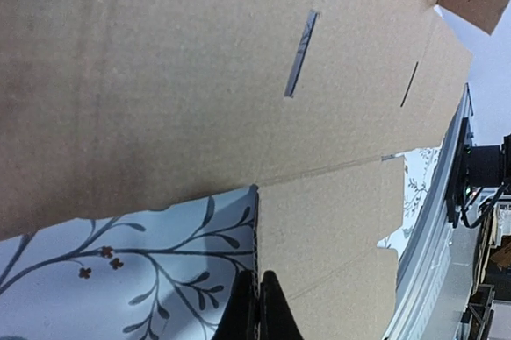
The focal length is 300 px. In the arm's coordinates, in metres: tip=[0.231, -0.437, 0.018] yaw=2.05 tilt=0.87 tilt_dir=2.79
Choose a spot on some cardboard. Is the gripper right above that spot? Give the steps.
Cardboard: pixel (139, 46)
Where the gripper would land: (227, 271)
Gap right in the image ≈ -0.043 m
Gap up in the image ≈ 0.072 m
Image right, in the arm's axes = (cos(yaw), sin(yaw)) = (cos(2.05), sin(2.05)) = (-0.461, 0.887)
Image up, in the arm's axes = (-sin(yaw), cos(yaw)) = (-0.887, -0.461)
Move = gap right × image right + gap up × image up = -0.043 × (-0.461, 0.887) + 0.072 × (-0.887, -0.461) = (-0.044, -0.071) m
New position = tip + move = (0.231, -0.437) + (-0.044, -0.071) = (0.187, -0.508) m
Length of the move = √((-0.044)² + (-0.071)²) = 0.084 m
Lined up (within 0.02 m)? 0.084 ≥ 0.02, so no
